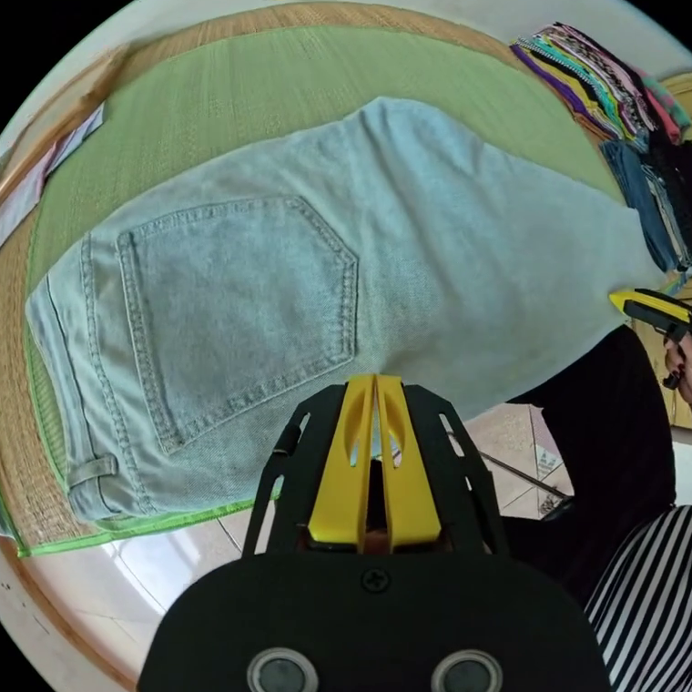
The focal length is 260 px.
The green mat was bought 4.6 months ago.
[request] What is the true 3D distance from the light blue jeans at (318, 279) to point (557, 306) (cm)? Answer in a sentence.
[reply] The distance separating the light blue jeans at (318, 279) and point (557, 306) is roughly 29.8 cm.
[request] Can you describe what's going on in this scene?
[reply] A folded denim garment lies on a green woven mat, with a black and yellow gripper in front of it. Another yellow-tipped gripper is at the right, near a person in black and a striped garment. Stacks of folded, colourful clothes sit in the upper right.
[request] Looking at this photo, what's the depth of point (454, 327) (cm)? Tell me briefly.
[reply] Looking through the camera, point (454, 327) is about 24.1 cm away.
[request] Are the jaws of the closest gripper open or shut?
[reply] The jaws are closed or very nearly closed, with the yellow tips together.
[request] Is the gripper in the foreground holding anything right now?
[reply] No, there is nothing visible held between its yellow tips.
[request] what's the real distance point (454, 327) to point (356, 182)
Report lengths in cm. Tell me briefly.
[reply] The distance of point (454, 327) from point (356, 182) is about 17.8 cm.
[request] How far from the camera would you say the light blue jeans at (318, 279) is (cm)? Answer in a sentence.
[reply] Relative to the camera, the light blue jeans at (318, 279) sit at a depth of 22.5 cm.
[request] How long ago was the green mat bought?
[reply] 4.6 months ago
